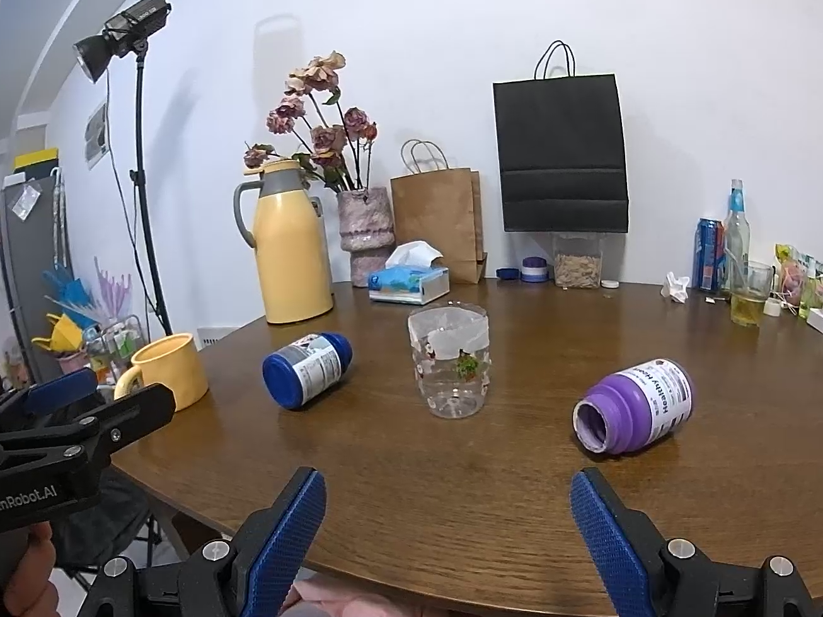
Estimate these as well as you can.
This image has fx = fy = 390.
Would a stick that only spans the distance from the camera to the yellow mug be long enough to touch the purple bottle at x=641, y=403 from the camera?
Yes.
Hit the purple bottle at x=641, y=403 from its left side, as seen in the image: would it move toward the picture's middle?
No.
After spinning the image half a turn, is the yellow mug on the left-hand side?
No.
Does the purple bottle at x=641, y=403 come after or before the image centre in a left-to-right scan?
After.
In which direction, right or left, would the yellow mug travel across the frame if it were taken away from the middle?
Left.
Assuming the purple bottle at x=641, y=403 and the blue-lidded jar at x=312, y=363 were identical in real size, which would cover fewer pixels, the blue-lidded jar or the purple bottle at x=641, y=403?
The blue-lidded jar.
